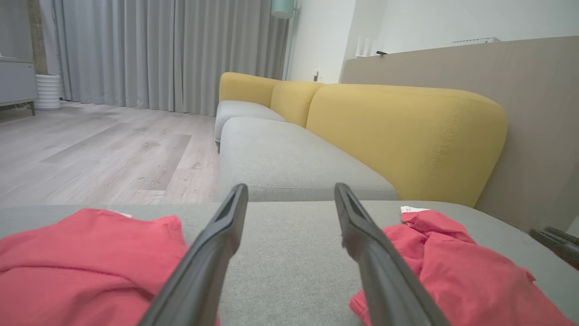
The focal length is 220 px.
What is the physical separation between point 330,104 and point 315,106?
8.66 inches

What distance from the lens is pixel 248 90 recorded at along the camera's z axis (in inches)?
102.78

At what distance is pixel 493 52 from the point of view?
791 millimetres

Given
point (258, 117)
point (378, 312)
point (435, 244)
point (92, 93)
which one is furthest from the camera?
point (92, 93)

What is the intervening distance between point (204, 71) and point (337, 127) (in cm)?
267.9

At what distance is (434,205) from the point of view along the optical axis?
1.886 ft

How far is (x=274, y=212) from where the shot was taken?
386 millimetres

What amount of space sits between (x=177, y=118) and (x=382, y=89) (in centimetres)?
258.0

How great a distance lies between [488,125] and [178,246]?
0.891 meters

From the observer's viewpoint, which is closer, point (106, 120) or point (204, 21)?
point (106, 120)

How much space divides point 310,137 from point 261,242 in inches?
35.96

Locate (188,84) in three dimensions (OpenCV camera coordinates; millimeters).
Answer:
(-1436, -1260, 3129)

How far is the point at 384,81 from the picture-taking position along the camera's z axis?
53.18 inches

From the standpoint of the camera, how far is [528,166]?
68.5cm

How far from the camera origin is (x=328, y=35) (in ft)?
6.697

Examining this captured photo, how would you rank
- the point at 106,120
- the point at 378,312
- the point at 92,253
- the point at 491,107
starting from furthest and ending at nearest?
1. the point at 106,120
2. the point at 491,107
3. the point at 92,253
4. the point at 378,312

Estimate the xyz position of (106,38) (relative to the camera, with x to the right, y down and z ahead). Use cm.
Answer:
(-230.0, -168.7, 265.1)

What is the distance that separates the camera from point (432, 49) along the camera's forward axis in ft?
3.420

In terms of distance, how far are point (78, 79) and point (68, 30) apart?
1.882 ft

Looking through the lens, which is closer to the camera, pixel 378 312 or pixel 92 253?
pixel 378 312

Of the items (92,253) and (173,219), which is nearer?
(92,253)

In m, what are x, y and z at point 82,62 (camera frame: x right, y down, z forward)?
(-2.611, -1.400, 2.656)

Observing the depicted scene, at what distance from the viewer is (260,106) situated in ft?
7.991
